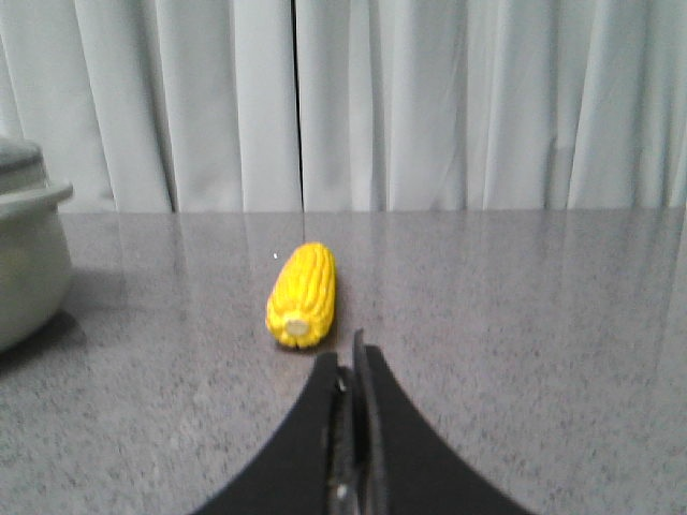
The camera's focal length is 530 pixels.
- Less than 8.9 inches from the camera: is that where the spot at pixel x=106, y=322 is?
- no
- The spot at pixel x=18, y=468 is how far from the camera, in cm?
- 28.8 centimetres
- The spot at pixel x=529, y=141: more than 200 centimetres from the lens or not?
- no
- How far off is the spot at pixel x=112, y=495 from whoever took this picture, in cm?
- 26.8 centimetres
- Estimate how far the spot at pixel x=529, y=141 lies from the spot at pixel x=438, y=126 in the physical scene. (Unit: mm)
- 130 millimetres
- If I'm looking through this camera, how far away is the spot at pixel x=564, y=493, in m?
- 0.261 metres
